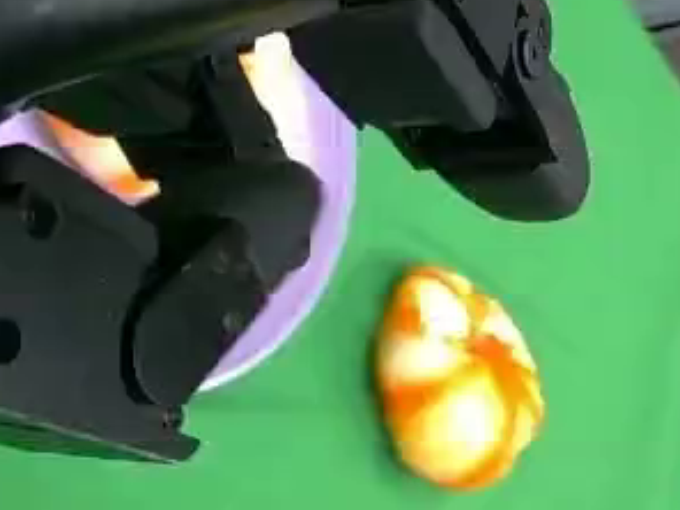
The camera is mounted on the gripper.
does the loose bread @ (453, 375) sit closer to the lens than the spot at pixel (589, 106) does yes
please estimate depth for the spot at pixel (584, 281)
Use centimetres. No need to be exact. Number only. 56
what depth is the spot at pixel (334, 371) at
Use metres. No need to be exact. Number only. 0.41
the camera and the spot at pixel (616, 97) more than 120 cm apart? no
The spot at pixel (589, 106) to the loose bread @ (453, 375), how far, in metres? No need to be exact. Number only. 0.26
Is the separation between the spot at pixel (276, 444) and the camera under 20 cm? no
